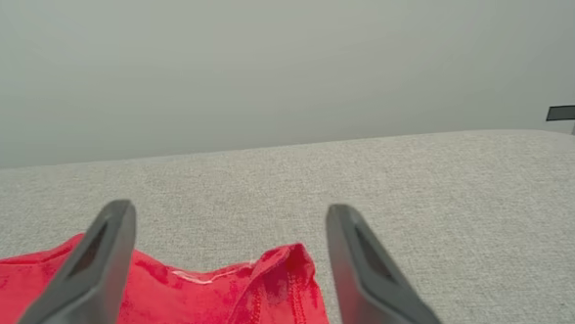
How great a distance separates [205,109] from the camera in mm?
640

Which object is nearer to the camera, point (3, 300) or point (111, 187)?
point (3, 300)

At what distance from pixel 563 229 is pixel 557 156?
0.112m

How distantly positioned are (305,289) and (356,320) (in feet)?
0.638

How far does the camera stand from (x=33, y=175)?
0.418m

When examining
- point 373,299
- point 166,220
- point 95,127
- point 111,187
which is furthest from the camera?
point 95,127

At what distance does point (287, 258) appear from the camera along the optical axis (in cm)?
27.1

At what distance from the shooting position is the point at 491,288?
29.0 centimetres

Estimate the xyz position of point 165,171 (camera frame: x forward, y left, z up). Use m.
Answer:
(0.412, 0.107, -0.009)

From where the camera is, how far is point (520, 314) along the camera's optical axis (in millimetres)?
274

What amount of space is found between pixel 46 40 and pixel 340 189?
1.448 feet

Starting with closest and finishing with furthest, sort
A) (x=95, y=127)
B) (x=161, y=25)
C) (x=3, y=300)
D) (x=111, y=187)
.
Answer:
(x=3, y=300)
(x=111, y=187)
(x=161, y=25)
(x=95, y=127)

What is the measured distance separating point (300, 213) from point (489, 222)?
12.4cm

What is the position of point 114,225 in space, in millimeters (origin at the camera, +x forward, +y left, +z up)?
(92, 35, -13)

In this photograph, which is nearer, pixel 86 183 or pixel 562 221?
pixel 562 221

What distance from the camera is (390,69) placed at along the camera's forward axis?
0.617m

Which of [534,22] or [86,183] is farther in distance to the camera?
[534,22]

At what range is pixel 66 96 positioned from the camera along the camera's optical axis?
62.5 cm

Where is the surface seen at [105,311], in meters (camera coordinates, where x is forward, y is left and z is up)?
(0.080, 0.032, -0.026)

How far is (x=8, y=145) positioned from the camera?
2.184ft

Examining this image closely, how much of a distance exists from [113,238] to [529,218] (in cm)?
32.4

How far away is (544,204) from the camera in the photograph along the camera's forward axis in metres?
0.366

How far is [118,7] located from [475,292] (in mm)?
491
